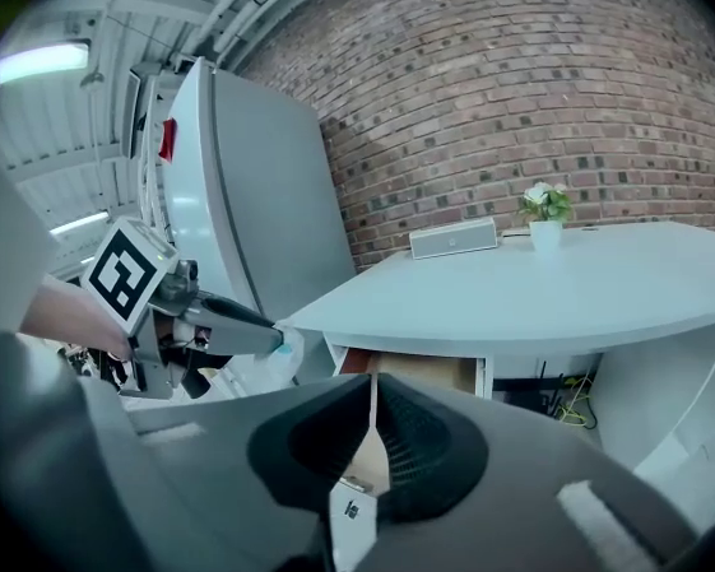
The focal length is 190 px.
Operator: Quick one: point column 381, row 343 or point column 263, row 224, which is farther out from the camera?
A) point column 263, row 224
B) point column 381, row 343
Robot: A) point column 263, row 224
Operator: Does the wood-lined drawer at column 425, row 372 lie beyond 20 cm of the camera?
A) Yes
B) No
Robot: A) Yes
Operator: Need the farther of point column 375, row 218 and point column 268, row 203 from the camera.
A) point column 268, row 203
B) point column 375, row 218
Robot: B) point column 375, row 218
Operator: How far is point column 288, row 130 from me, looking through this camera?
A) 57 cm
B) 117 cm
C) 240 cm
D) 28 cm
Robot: A) 57 cm
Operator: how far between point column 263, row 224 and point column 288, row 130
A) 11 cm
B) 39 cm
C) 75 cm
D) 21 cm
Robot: B) 39 cm
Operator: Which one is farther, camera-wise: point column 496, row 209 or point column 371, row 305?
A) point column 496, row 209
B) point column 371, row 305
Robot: A) point column 496, row 209
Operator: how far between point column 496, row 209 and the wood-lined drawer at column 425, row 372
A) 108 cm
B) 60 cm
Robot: B) 60 cm
